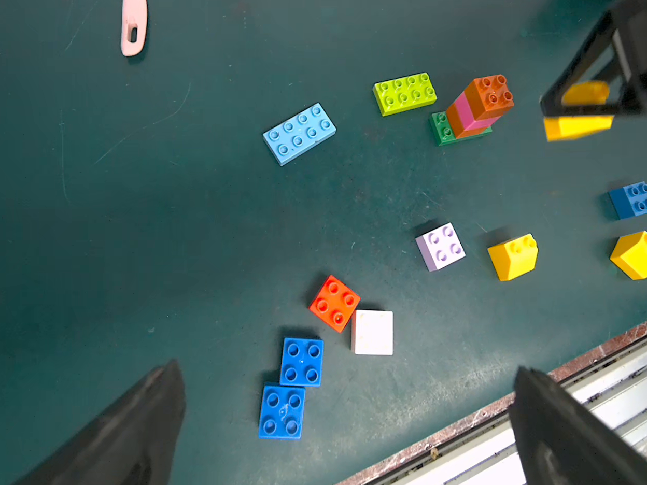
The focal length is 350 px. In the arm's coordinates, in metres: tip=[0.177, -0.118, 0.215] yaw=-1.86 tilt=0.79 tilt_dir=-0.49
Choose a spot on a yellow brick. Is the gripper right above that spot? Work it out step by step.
Yellow brick: pixel (575, 126)
Where the gripper would land: (302, 339)
Gap right in the image ≈ 0.186 m
Gap up in the image ≈ 0.139 m
Image right, in the arm's axes = (cos(yaw), sin(yaw)) = (cos(-1.86), sin(-1.86)) = (-0.285, -0.958)
Image up, in the arm's axes = (-sin(yaw), cos(yaw)) = (0.958, -0.285)
Move = gap right × image right + gap up × image up = 0.186 × (-0.285, -0.958) + 0.139 × (0.958, -0.285) = (0.080, -0.218) m
Target = tip + move = (0.177, -0.118) + (0.080, -0.218) = (0.257, -0.336) m
Distance to move = √(0.080² + (-0.218)²) = 0.232 m
Lined up (within 0.02 m)? 0.232 ≥ 0.02, so no
